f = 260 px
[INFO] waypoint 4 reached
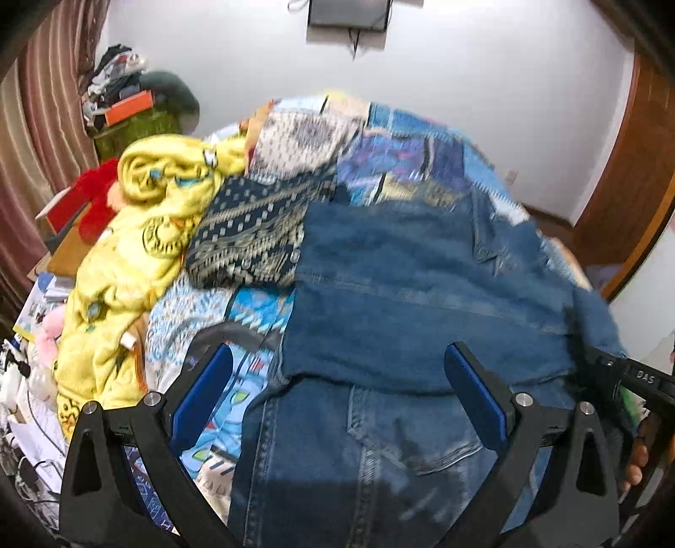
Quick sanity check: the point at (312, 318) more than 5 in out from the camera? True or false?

true

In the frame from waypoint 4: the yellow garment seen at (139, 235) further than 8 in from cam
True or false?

true

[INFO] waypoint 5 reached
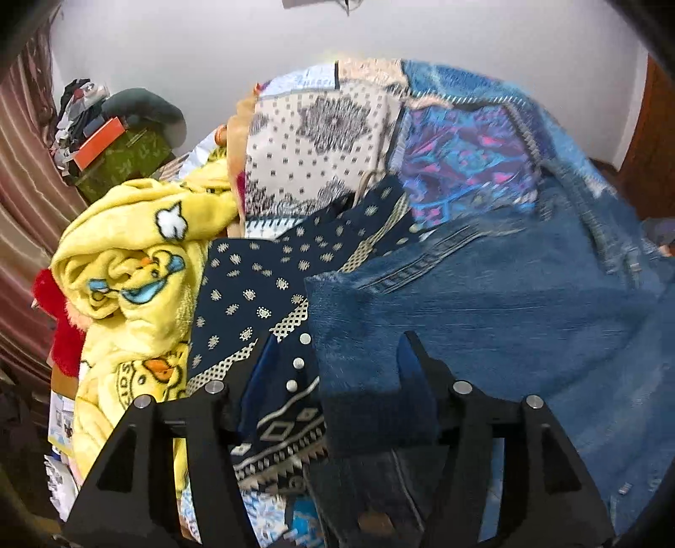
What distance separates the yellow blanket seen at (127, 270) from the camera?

The yellow blanket seen at (127, 270) sits about 8 in away.

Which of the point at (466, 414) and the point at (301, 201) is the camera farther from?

Probably the point at (301, 201).

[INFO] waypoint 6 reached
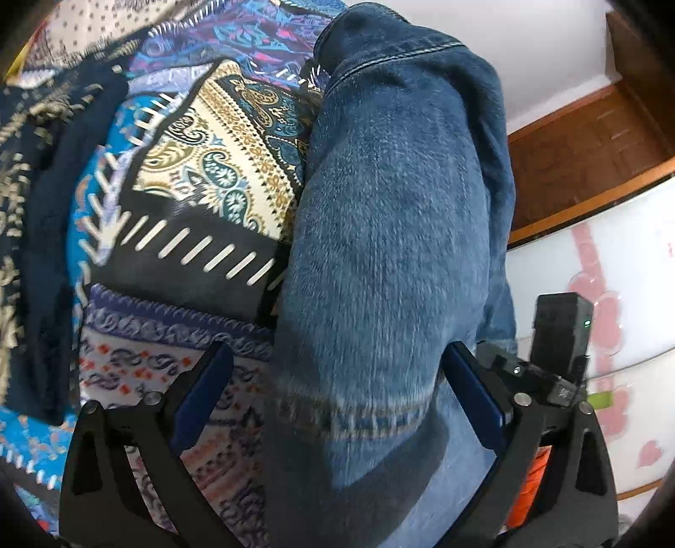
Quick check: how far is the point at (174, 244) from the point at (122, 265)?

roughly 1 in

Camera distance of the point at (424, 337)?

Roughly 3 in.

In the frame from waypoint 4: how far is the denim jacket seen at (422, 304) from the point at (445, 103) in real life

It comes to 56 in.

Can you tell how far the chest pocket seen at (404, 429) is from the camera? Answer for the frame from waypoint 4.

Close to 6 in.

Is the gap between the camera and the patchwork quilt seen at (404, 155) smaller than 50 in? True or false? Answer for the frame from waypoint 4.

true

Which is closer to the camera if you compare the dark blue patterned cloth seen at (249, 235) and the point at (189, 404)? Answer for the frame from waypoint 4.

The nearer one is the point at (189, 404).

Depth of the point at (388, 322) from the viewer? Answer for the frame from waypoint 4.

That's 9 in.

